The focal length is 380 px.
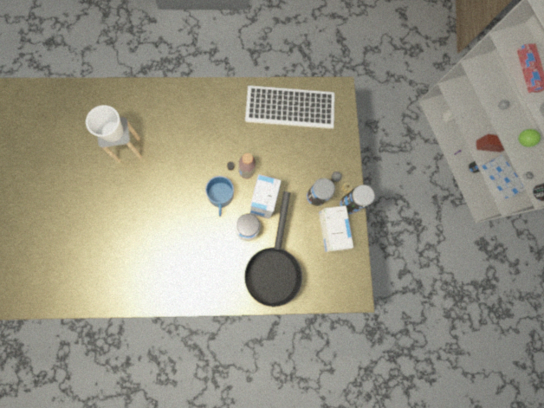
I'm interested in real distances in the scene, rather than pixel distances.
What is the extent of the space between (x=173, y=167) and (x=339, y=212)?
0.554 metres

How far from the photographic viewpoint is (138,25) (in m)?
2.126

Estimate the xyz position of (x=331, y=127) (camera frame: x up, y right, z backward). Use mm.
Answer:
(261, 203, -1297)

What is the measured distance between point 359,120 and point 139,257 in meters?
1.455

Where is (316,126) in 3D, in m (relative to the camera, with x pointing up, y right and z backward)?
(0.265, 0.153, -1.296)

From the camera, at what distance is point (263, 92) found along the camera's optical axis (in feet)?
4.235

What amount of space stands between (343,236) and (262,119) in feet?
1.548

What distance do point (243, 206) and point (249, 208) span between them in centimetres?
1.8

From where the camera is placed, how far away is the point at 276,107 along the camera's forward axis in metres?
1.287

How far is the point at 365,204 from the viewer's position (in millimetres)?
1106

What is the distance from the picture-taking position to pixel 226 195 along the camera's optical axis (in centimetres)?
122.7

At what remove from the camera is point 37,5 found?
209.9 cm

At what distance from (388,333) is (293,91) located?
1.298 meters

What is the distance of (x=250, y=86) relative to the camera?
4.248 ft

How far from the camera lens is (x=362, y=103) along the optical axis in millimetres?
2146

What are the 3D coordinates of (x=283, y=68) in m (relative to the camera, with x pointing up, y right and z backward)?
(0.777, 0.068, -2.148)

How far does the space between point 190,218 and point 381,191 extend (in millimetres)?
1207

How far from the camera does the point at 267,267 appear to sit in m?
1.196
